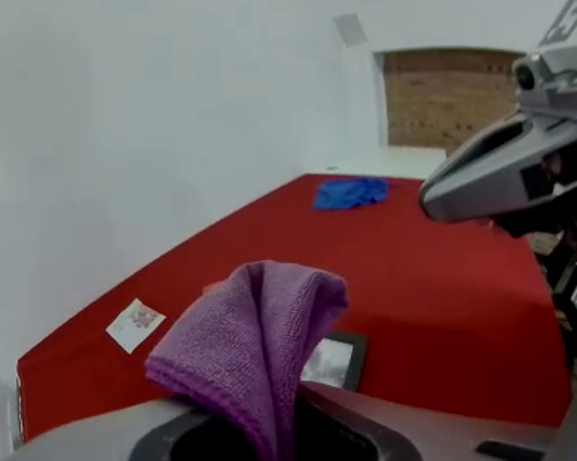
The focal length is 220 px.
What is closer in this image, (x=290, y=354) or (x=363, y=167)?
(x=290, y=354)

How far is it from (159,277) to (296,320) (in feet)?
1.46

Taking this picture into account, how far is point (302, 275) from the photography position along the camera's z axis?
0.11 metres

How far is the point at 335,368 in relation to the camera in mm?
212

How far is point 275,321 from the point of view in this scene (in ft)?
0.31

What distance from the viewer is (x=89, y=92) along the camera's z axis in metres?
0.35

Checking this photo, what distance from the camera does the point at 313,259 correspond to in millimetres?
424

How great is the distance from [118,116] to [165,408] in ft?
1.94

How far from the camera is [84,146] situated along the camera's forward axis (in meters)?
0.36

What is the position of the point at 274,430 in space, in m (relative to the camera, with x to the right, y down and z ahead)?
(-0.004, 0.076, 0.065)

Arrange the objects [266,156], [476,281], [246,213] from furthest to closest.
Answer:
[266,156] > [246,213] > [476,281]

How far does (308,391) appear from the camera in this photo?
0.08m

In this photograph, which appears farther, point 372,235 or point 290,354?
point 372,235

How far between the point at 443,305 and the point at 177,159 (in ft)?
2.15

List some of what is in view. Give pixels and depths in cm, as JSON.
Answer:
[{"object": "cloth", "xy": [252, 339], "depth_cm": 8.6}]

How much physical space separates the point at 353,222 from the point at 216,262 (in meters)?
0.34

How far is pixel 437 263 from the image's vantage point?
1.194 feet

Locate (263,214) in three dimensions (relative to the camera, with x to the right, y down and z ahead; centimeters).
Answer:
(-7.2, -4.7, 66.4)
